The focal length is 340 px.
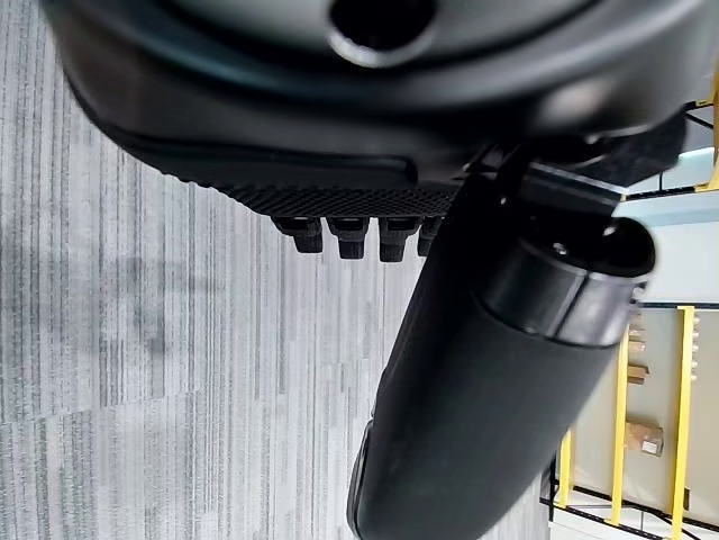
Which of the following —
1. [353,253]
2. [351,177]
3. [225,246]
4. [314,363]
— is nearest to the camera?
[351,177]

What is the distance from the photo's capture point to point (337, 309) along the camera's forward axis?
1019 mm

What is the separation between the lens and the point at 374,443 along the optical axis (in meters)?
0.086

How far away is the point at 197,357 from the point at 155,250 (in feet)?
0.729

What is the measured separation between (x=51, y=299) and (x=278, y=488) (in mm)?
665

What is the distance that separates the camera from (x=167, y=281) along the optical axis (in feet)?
2.056

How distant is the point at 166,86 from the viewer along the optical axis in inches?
1.81

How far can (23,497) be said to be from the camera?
47.8 centimetres

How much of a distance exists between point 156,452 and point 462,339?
765 mm

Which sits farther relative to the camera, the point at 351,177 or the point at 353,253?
the point at 353,253

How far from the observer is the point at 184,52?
0.138 ft

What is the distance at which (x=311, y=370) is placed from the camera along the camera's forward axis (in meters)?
0.945

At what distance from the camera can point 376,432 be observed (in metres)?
0.085

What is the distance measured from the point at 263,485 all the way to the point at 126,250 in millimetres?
624

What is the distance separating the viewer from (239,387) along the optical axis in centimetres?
76.2

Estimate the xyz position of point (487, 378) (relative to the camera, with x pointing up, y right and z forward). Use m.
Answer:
(-0.018, 0.021, 0.065)

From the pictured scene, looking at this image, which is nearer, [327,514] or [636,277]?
[636,277]

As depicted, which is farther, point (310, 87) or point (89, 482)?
point (89, 482)

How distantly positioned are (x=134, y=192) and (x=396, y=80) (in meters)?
0.686

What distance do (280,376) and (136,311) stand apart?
14.39 inches

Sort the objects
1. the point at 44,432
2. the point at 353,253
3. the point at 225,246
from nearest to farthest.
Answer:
the point at 353,253 → the point at 44,432 → the point at 225,246

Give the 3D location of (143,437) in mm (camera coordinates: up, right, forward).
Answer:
(-274, -417, 607)

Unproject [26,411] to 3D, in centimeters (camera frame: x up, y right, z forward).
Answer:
(-18.4, -50.7, 48.2)
